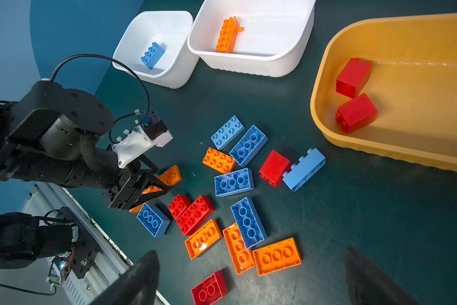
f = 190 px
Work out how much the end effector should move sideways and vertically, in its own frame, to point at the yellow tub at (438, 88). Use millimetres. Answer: 265 millimetres right / 55 millimetres up
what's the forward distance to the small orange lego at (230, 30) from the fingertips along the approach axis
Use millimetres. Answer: 421 millimetres
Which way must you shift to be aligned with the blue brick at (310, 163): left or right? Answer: right
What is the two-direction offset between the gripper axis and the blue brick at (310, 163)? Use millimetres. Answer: 93 millimetres right / 35 millimetres down
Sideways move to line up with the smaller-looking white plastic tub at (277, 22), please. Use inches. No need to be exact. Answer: 3 inches right
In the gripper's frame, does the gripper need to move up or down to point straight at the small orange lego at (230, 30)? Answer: up
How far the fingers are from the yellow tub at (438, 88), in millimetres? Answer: 343 millimetres
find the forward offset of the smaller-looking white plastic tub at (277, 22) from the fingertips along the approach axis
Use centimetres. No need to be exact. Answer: 41 centimetres
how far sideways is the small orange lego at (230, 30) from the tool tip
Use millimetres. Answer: 36 millimetres left
